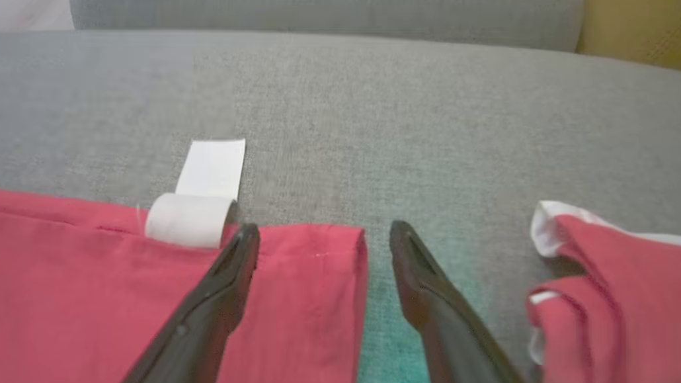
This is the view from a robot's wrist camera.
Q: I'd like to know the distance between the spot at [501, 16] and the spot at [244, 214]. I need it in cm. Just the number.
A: 30.8
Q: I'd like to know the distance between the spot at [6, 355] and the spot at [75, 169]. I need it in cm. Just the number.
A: 7.7
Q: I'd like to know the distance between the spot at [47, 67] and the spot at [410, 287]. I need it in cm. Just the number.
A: 23.6
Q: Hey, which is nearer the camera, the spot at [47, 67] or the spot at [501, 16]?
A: spot at [47, 67]
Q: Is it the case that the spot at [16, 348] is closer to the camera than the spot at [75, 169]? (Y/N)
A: Y
